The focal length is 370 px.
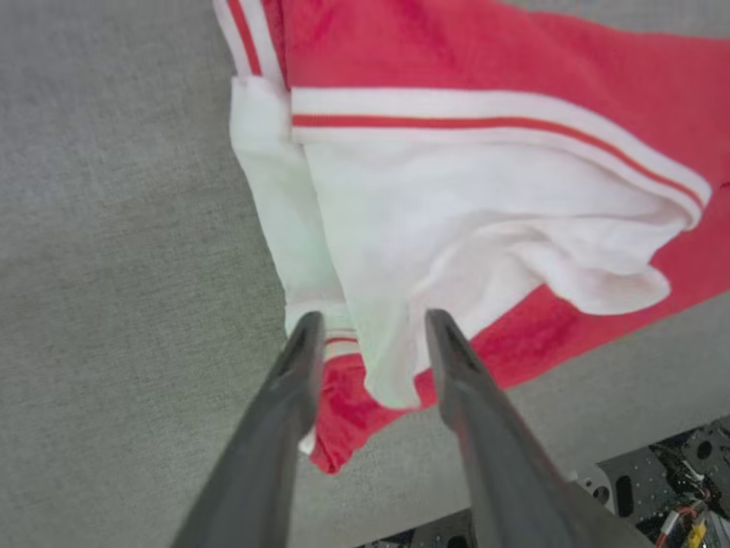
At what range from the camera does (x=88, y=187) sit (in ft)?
0.479

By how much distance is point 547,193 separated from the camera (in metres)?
0.165

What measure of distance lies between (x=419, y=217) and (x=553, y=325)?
89 mm

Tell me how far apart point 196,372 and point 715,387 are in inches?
11.04

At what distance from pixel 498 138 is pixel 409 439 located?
15.0cm

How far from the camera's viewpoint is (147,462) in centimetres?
16.9

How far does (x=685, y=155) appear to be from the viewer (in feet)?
0.567

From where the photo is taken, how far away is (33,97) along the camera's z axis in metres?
0.136

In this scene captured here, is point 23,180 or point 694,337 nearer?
point 23,180

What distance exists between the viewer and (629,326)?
0.605 ft

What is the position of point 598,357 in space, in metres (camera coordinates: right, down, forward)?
(0.122, 0.044, 0.190)

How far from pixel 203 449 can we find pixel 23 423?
0.076 meters

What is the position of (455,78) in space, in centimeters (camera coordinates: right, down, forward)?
(3.8, -8.1, 14.9)

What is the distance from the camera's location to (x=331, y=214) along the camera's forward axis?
0.149 m

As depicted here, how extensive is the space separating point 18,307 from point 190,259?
0.237ft

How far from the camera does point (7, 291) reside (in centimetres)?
15.1

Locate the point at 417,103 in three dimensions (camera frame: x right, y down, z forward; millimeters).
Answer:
(21, -69, 148)

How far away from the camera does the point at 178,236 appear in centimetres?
15.5

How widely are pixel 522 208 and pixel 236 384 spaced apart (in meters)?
0.151
